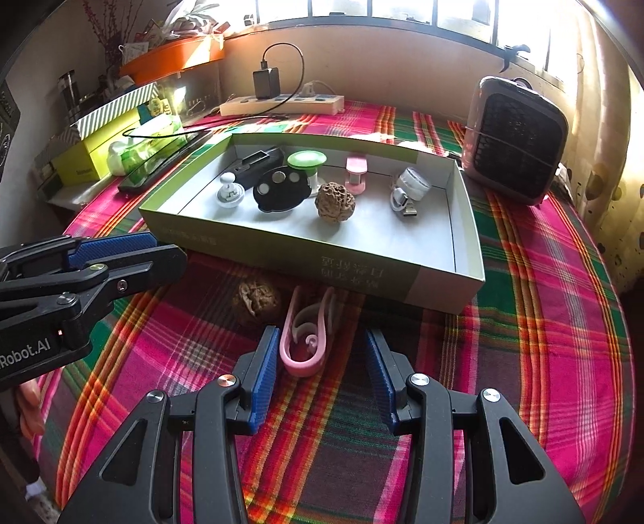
Between the pink hook at (310, 337) and point (282, 369), the distance is 2.3 cm.
Comparing the pink hook at (310, 337) with point (507, 249), the object at greater depth is point (507, 249).
The camera's distance to point (378, 209) comes out to 19.4 cm.
Checking point (290, 217) against point (333, 319), the farther from the camera turns out to be point (290, 217).
